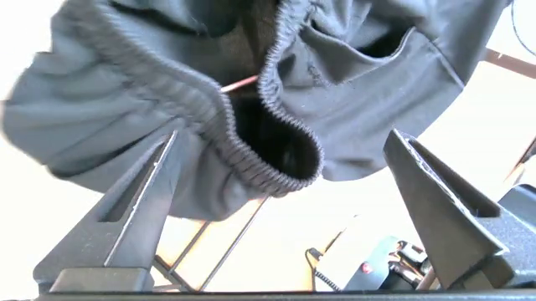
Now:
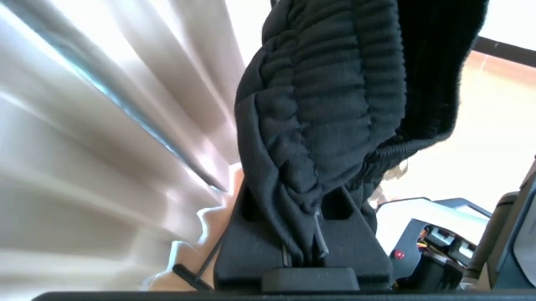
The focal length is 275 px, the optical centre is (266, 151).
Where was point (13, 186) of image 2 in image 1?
out of view
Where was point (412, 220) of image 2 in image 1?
[388, 237]
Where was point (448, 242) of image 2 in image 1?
[420, 259]
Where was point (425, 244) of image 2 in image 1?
[398, 258]
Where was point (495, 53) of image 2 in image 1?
[498, 63]
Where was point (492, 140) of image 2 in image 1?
[483, 154]
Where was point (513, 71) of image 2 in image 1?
[514, 84]
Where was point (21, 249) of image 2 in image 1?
out of view
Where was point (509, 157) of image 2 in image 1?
[498, 174]
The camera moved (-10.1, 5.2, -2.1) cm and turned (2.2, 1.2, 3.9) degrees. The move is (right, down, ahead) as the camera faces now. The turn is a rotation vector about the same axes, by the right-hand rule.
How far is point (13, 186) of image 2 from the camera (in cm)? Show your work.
In image 1: out of view, so can't triangulate
Depth ≈ 53.5 cm
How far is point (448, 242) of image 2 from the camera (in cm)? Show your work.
In image 1: (420, 259)
Lens distortion: small
Corrected for the turn = (420, 259) rotated by (-2.2, -1.2, -3.9) degrees = (422, 259)
Disparity in x = 422 − 448 = -26 px
Pixels from centre = 422 − 266 = 156 px
Depth = (focal length × move right − pixels from centre × move ahead) ÷ disparity = (275 × (-10.1) − 156 × (-2.1)) ÷ (-26) = (-2777.5 − (-327.6)) ÷ (-26) = -2449.9 ÷ (-26) = 94.2 cm
